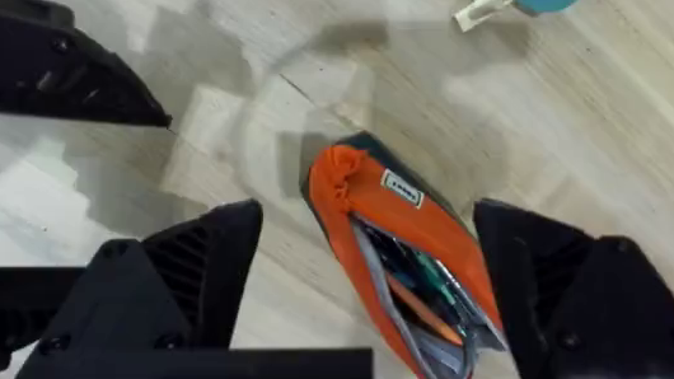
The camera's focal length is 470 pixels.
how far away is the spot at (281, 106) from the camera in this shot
38.4 cm or so.
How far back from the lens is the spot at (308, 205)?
Depth: 40.0 cm.
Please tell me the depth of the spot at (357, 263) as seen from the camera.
Roughly 34.2 cm from the viewpoint.
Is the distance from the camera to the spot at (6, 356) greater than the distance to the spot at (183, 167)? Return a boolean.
false
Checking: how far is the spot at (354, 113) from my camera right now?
It's about 38.7 cm away.
